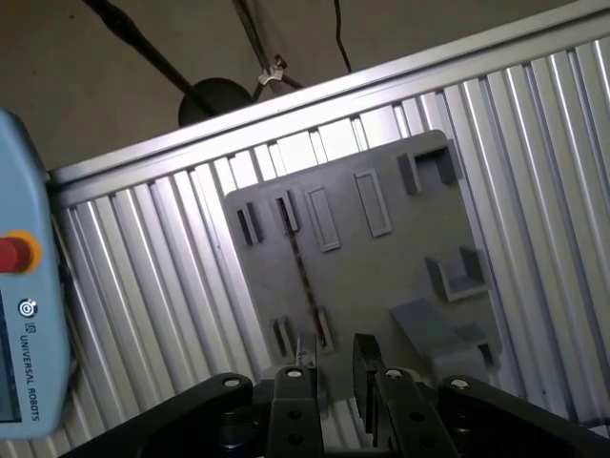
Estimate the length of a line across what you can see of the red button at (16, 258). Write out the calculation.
Actual span ≈ 2.8 cm
Endpoints: (16, 238), (16, 272)
Span in the image = 272 − 238 = 34 px
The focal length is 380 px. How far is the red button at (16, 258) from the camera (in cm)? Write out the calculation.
Distance = focal length × actual span ÷ span in the image = 380 × 2.8 ÷ 34 = 31.3 cm
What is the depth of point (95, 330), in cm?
36.4
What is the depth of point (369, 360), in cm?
13.4
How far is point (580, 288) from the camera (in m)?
0.34
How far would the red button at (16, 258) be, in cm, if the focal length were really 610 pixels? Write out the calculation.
Distance = focal length × actual span ÷ span in the image = 610 × 2.8 ÷ 34 = 50.2 cm
